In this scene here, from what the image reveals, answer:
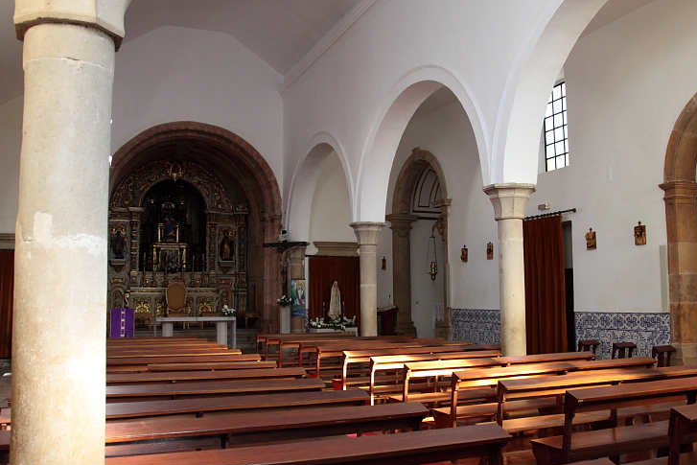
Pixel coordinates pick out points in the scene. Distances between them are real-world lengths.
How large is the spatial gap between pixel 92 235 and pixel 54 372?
477 mm

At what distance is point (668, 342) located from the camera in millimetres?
9190

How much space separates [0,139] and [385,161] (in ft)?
24.8

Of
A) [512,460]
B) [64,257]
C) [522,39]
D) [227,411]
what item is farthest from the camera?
[522,39]

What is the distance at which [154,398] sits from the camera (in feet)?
15.7

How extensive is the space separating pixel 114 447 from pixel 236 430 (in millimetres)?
579

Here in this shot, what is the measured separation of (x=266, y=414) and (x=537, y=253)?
29.5 feet

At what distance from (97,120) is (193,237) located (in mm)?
16427

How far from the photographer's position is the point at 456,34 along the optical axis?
28.8 feet

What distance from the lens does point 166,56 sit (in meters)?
14.9

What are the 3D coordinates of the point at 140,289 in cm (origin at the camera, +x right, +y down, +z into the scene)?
(-512, 139, 1728)

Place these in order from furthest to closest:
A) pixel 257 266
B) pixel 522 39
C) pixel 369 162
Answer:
pixel 257 266 > pixel 369 162 > pixel 522 39

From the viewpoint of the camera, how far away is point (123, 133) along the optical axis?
14351 millimetres

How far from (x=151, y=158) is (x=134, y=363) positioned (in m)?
11.8

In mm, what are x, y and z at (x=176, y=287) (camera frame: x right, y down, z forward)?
(-4161, 1324, 16999)

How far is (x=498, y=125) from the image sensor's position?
7.93 m

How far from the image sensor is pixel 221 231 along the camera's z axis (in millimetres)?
18087

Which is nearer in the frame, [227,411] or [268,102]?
[227,411]

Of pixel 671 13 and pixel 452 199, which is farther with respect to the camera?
pixel 452 199

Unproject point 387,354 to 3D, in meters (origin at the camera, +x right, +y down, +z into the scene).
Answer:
(0.43, 1.32, 7.58)

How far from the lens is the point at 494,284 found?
42.2ft

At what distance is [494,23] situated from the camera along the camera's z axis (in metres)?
8.02
